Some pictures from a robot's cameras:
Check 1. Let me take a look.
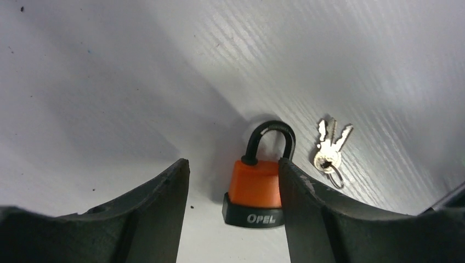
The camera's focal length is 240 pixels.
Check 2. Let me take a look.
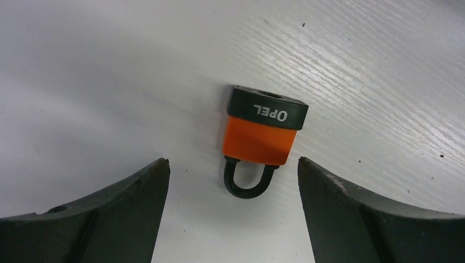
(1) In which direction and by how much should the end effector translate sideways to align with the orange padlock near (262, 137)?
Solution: Right by 0.017 meters.
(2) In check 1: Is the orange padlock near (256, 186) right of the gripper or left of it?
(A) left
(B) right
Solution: B
